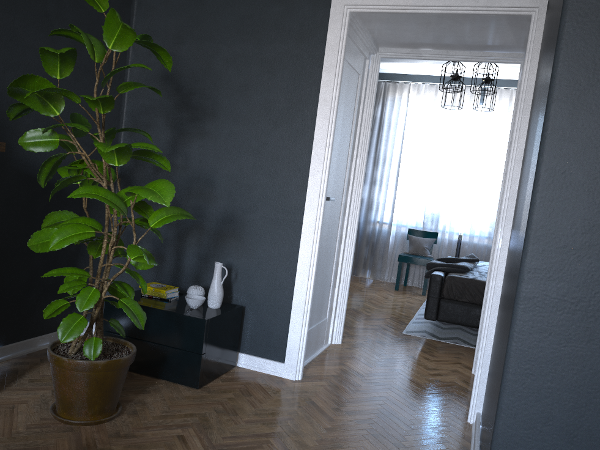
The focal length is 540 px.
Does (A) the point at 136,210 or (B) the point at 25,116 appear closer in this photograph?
(A) the point at 136,210

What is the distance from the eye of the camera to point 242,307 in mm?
3282

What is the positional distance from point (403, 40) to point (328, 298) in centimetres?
187

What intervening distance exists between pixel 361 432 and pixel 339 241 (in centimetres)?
160

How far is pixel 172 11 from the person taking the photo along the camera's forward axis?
349 centimetres

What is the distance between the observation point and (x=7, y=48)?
273cm

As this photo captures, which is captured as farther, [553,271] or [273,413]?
[273,413]

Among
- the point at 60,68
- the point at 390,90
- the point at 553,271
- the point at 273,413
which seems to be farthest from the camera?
the point at 390,90

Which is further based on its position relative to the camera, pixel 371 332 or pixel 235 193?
pixel 371 332

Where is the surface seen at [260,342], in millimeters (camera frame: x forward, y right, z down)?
(3333, -241, 726)

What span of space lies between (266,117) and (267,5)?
26.3 inches

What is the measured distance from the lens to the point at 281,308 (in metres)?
3.28

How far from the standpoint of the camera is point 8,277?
2924mm

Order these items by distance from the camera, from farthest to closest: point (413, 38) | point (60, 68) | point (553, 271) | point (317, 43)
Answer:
point (413, 38)
point (317, 43)
point (60, 68)
point (553, 271)

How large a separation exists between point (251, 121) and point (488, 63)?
2.75 meters

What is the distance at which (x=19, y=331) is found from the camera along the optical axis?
3.05 metres

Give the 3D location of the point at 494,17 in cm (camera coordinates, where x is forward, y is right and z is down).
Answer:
(306, 109, -117)

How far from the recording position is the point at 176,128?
3.50 meters

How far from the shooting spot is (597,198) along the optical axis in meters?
1.70

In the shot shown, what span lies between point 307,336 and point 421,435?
88cm

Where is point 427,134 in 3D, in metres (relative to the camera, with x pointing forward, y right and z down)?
(7.43, 1.75, -1.23)

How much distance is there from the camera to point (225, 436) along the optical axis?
2405mm

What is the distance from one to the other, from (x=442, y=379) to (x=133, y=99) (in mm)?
2770
